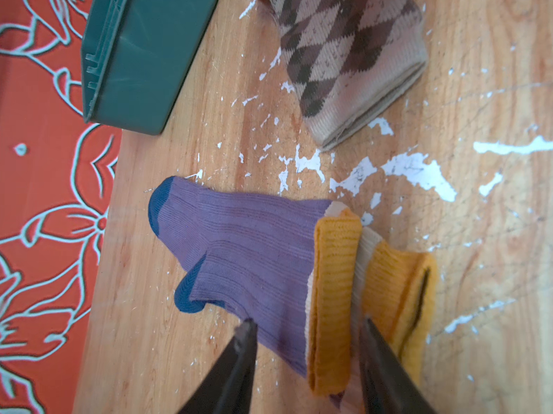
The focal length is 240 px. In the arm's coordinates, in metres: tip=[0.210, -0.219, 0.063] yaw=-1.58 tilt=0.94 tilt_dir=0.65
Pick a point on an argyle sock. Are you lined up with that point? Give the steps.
Argyle sock: at (341, 52)
Spot straight below the gripper: (330, 320)
Error right in the image: about 0.003 m
Error up in the image: about 0.146 m
Image right, in the arm's axes = (cos(yaw), sin(yaw)) = (cos(-1.58), sin(-1.58)) = (-0.009, -1.000)
Image up, in the arm's axes = (-sin(yaw), cos(yaw)) = (1.000, -0.009)
Move = error right * image right + error up * image up = 0.003 * (-0.009, -1.000) + 0.146 * (1.000, -0.009) = (0.146, -0.004) m
New position = tip + move = (0.210, -0.219) + (0.146, -0.004) = (0.356, -0.223) m
Length of the move = sqrt(0.146^2 + (-0.004)^2) = 0.146 m
Lined up (within 0.02 m)? 0.146 >= 0.02, so no
